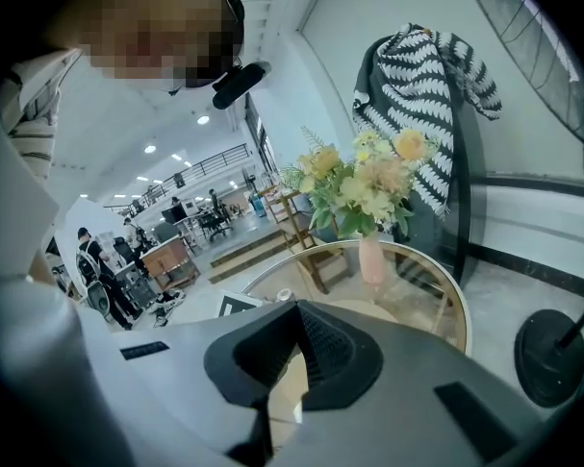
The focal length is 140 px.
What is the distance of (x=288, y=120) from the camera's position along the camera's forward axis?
1.899 m

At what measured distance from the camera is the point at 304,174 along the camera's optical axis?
0.202 metres

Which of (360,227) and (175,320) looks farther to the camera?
(175,320)

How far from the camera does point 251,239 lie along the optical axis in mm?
2179

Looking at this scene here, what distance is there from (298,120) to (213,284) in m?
2.426

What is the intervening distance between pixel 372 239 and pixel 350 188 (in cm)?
14.1

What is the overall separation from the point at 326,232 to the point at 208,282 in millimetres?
1677

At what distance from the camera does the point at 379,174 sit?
0.512 ft

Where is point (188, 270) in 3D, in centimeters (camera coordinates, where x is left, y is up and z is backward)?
(166.5, -59.6, -204.7)

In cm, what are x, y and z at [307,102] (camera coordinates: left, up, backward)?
(-16.3, 149.2, -131.6)

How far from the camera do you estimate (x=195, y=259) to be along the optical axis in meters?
2.289

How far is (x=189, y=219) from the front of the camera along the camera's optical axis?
111.47 inches

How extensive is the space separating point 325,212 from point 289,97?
7.344 ft

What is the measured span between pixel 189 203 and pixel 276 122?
8.916ft

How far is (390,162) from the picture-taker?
0.475 ft

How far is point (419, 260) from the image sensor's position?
296mm

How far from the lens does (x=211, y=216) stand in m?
3.318

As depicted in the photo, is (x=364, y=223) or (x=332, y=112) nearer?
(x=364, y=223)

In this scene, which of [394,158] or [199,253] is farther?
[199,253]

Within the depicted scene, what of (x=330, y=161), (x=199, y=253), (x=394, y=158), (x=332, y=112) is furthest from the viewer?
(x=199, y=253)

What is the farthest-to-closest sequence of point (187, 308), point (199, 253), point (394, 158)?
point (199, 253), point (187, 308), point (394, 158)

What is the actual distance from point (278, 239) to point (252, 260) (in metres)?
0.455

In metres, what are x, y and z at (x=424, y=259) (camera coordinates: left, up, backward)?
(-0.327, -0.067, -0.282)
